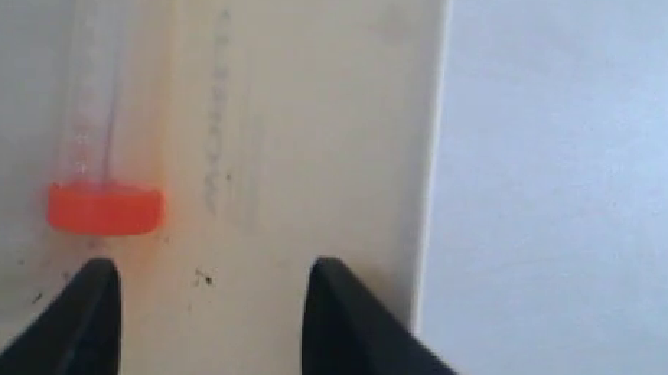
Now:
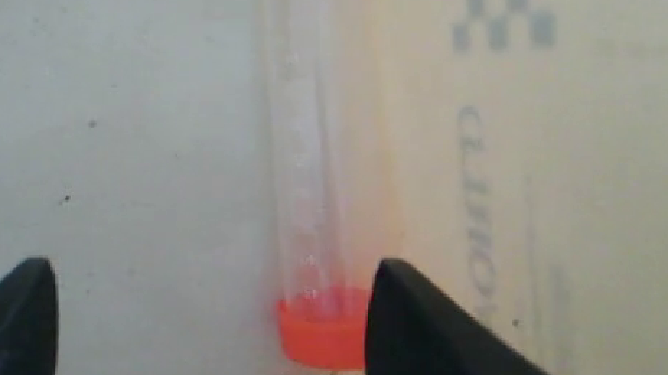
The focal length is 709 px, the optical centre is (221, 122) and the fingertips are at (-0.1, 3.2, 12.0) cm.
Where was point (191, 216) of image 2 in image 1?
out of view
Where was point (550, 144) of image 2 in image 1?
[269, 32]
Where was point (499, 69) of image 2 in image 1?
out of view
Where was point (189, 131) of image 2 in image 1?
out of view
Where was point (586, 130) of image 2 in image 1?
[290, 15]
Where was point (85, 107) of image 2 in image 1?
out of view
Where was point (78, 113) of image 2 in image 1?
out of view
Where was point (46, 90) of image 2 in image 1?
out of view
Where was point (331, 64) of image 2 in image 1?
out of view
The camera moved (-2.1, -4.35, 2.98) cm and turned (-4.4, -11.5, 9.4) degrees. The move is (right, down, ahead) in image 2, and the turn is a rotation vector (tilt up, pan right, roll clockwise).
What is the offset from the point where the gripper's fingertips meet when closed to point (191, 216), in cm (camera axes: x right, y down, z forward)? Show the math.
Match in image 1: out of view, so can't triangulate
Depth ≈ 19.9 cm
Right of the camera = (x - centre x) * depth / focal length = (191 - 221) * 19.9 / 709 = -0.8 cm
Down from the camera = (y - centre y) * depth / focal length = (216 - 122) * 19.9 / 709 = 2.6 cm
From the fingertips = (right, down, depth) - fingertips = (-0.8, 2.6, 19.9) - (-0.1, 3.2, 12.0) = (-0.7, -0.6, 7.9) cm
Between the fingers? no
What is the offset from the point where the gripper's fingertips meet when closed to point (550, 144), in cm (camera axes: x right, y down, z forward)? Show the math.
Match in image 1: (269, 32)
Lens distortion: small
Corrected for the turn = (269, 32) rotated by (4.4, 11.5, -9.4) degrees = (396, -47)
Parallax in y = -47 - 144 = -191 px
Pixels from centre = -47 - 122 = -169 px
Depth = (focal length * move down - pixels from centre * move ahead) / parallax = (709 * (-4.35) - (-169) * 2.98) / (-191) = (-3084.15 - (-503.62)) / (-191) = -2580.53 / (-191) = 13.5 cm
Right of the camera = (x - centre x) * depth / focal length = (550 - 221) * 13.5 / 709 = 6.3 cm
Down from the camera = (y - centre y) * depth / focal length = (144 - 122) * 13.5 / 709 = 0.4 cm
From the fingertips = (right, down, depth) - fingertips = (6.3, 0.4, 13.5) - (-0.1, 3.2, 12.0) = (6.4, -2.8, 1.5) cm
Between the fingers? no
